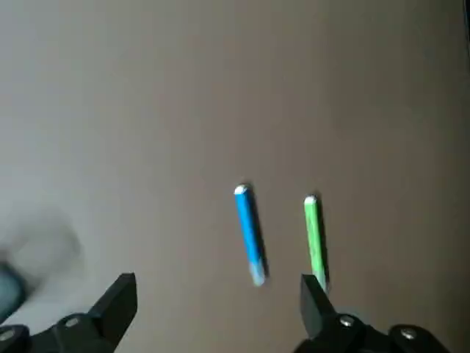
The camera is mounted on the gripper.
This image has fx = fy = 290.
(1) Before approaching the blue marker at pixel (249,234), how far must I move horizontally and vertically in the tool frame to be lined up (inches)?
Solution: right: 1.0, down: 1.7
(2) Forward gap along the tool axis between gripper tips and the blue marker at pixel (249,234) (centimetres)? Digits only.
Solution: 20.7
